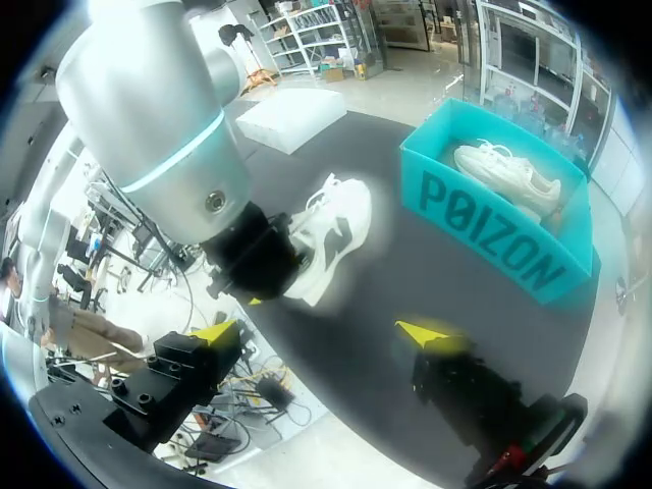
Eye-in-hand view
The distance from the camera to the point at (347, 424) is 28 centimetres.
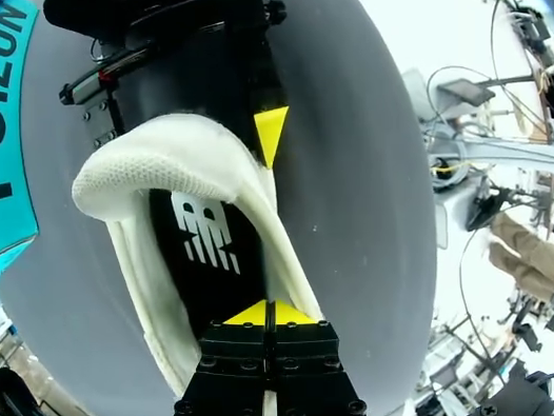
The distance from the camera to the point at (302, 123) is 16 centimetres.
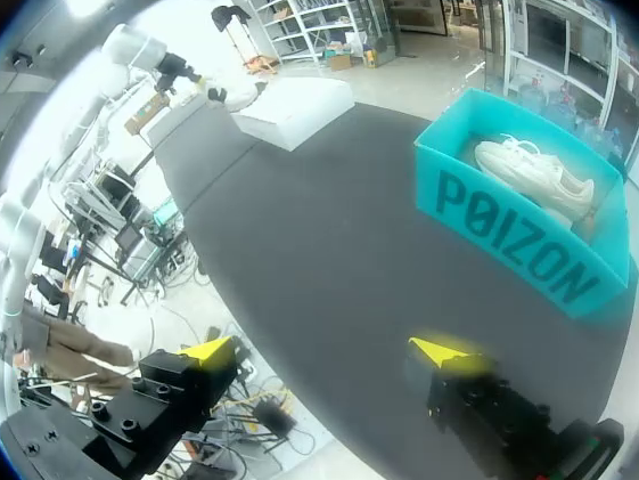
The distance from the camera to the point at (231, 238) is 57 centimetres.
